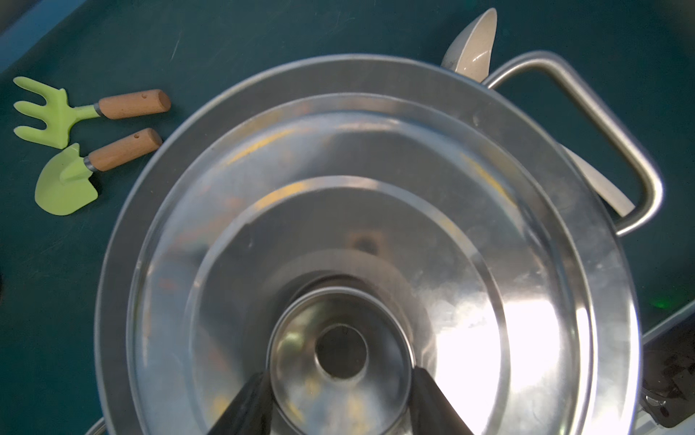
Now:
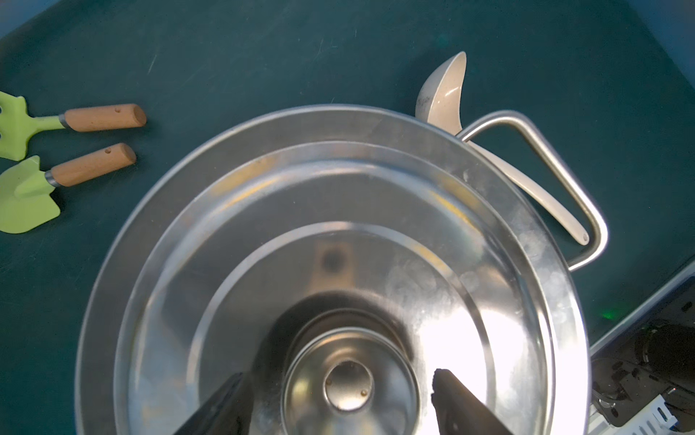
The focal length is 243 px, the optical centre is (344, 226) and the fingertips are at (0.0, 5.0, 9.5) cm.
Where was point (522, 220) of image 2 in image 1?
[548, 166]
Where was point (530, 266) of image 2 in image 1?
[560, 222]
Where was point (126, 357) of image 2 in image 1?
[133, 322]
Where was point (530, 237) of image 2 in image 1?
[559, 186]
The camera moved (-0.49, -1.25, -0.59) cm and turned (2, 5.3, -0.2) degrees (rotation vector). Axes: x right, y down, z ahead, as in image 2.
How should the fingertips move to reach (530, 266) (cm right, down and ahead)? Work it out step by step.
Same point in image 1: (560, 222)
Lens distortion: small, but non-square pixels can throw off triangulation
Depth by eye ≈ 13.2 cm
Right of the camera ≈ 10.1 cm
Down from the camera ≈ 2.0 cm
Offset = (right, down, depth) - fingertips = (10.1, 2.0, 13.2) - (0.0, 5.0, 9.5) = (10.1, -3.0, 3.7) cm
Is that point where the fingertips would close? no
